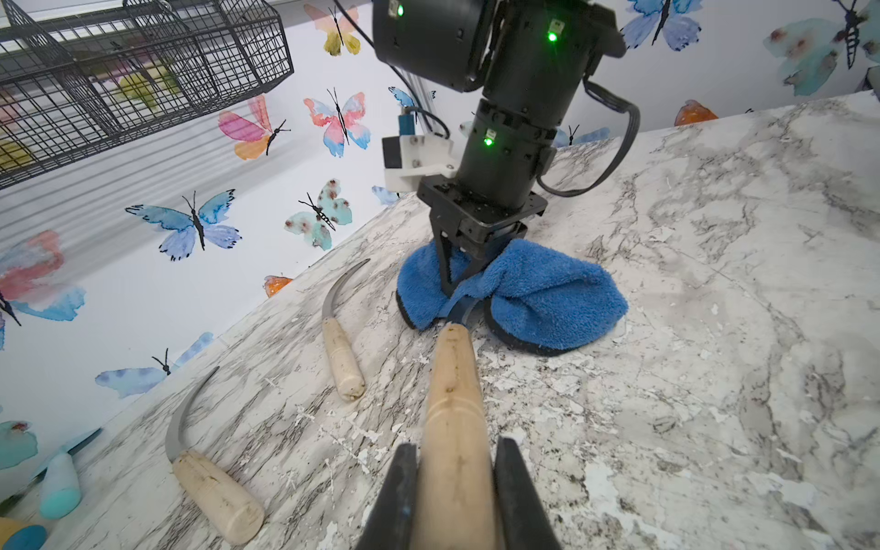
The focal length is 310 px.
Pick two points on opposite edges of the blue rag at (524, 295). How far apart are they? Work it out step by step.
Physical span ≈ 19.1 cm
Edge pixels: (401, 270), (623, 315)
Span in the image = √((623 − 401)² + (315 − 270)²) = 227 px
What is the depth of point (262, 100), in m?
0.557
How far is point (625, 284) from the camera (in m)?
0.258
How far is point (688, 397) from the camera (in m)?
0.176
